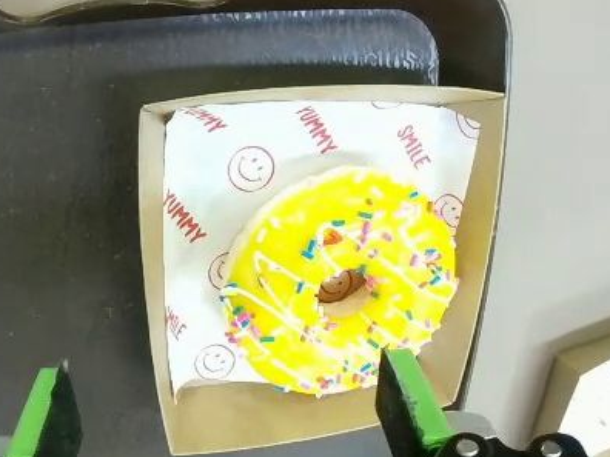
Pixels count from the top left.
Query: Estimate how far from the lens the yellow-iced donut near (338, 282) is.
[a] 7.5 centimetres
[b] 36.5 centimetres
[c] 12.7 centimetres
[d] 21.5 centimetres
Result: d
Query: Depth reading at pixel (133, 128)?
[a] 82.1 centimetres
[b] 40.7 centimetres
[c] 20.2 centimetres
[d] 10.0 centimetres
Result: c
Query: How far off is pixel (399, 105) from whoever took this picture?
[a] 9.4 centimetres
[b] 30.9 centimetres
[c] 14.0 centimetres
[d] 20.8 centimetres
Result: d
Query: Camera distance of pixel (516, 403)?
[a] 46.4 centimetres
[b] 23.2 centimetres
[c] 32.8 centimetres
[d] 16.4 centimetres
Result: c
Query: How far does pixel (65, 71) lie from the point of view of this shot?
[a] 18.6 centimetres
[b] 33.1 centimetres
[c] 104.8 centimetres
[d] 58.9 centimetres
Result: a
